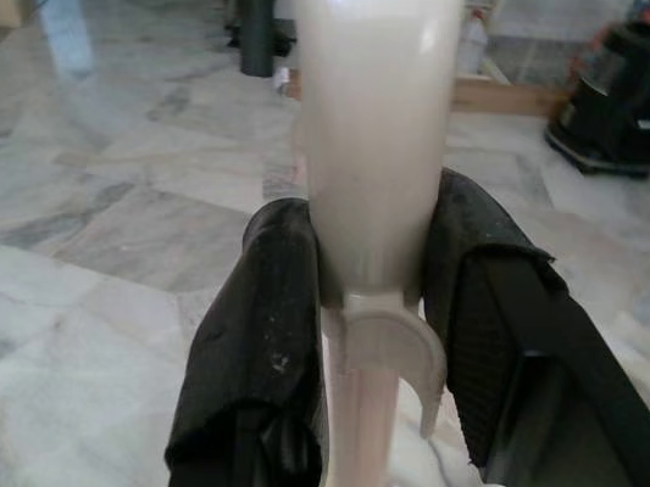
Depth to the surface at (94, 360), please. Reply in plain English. The z-distance from the camera to the surface at (94, 360) is 90 cm.
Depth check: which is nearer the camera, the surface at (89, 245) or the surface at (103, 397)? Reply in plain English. Depth-wise, of the surface at (89, 245) and the surface at (103, 397), the nearer is the surface at (103, 397).
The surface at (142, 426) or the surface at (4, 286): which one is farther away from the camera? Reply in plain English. Between the surface at (142, 426) and the surface at (4, 286), the greater distance from the camera belongs to the surface at (4, 286).
